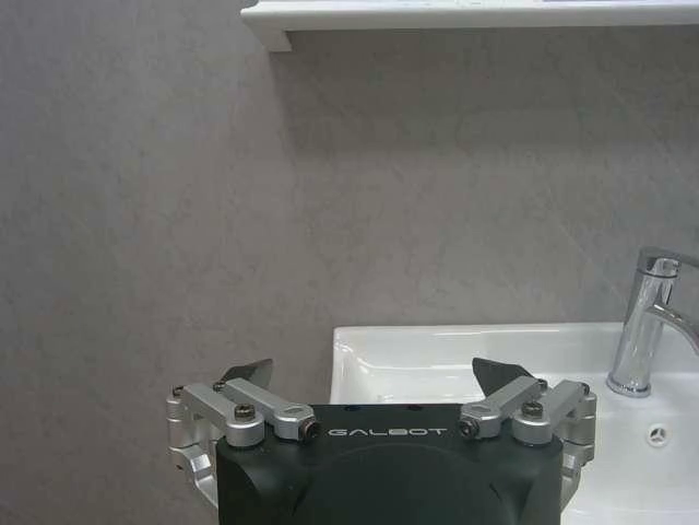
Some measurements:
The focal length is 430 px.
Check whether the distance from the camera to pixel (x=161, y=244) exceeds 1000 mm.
no
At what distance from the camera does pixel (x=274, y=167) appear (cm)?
56.8 cm
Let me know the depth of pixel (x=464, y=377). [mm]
581 mm
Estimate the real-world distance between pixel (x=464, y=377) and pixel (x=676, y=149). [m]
0.407 m
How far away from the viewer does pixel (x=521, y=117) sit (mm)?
548 mm
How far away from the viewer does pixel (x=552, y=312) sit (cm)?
61.7 cm
